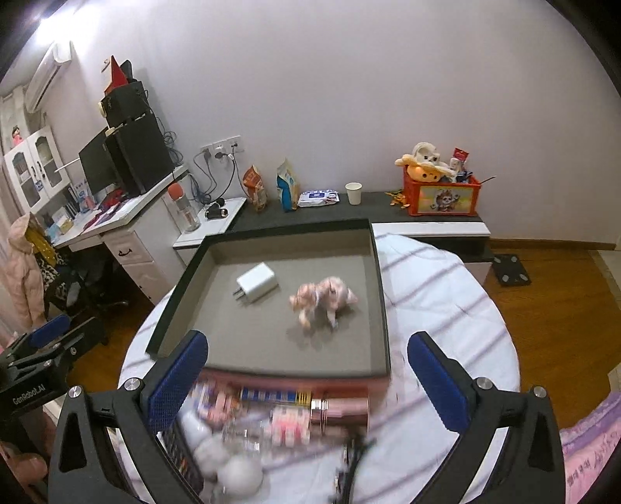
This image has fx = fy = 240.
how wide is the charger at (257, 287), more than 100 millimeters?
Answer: no
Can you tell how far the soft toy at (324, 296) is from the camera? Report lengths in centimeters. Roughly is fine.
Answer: 27 centimeters
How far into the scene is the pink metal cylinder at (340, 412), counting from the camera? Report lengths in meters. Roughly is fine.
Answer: 0.18 meters
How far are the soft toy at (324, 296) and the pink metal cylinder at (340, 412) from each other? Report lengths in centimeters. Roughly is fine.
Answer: 13 centimeters
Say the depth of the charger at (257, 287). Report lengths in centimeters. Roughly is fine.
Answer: 33 centimeters
